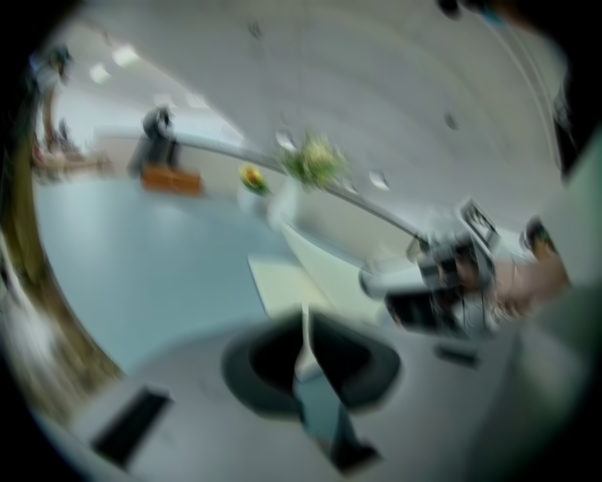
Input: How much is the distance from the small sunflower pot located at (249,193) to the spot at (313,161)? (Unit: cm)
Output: Around 30.1cm, point to point.
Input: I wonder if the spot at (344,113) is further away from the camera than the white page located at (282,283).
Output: Yes.
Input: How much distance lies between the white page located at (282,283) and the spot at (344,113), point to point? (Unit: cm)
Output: Close to 462.4cm.
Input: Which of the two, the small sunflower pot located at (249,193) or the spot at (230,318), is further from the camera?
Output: The small sunflower pot located at (249,193), by depth.
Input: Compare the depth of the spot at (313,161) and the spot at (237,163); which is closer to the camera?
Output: The spot at (313,161) is nearer the lens.
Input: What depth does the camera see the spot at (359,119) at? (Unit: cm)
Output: About 301.3cm.
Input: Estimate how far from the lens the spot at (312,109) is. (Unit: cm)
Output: Close to 327.9cm.
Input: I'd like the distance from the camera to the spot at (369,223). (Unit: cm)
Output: Approximately 83.2cm.
